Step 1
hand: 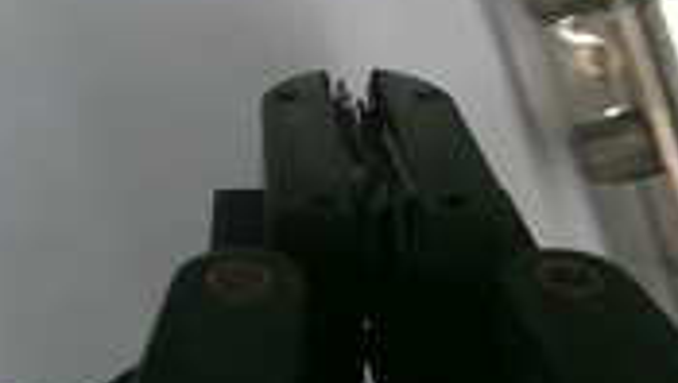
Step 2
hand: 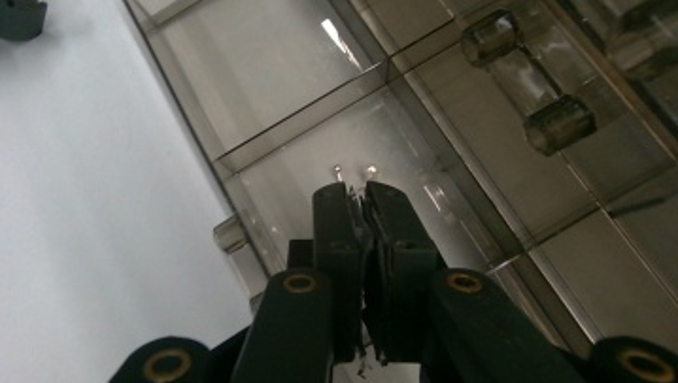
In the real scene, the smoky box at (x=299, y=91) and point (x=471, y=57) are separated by 0.07 m, point to point.
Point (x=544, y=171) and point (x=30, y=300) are 0.19 m apart.
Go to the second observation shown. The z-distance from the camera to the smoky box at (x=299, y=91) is 0.15 m.
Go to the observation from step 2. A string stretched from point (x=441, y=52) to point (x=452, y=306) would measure 0.11 m.
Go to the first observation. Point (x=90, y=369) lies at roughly 0.15 m from the camera.
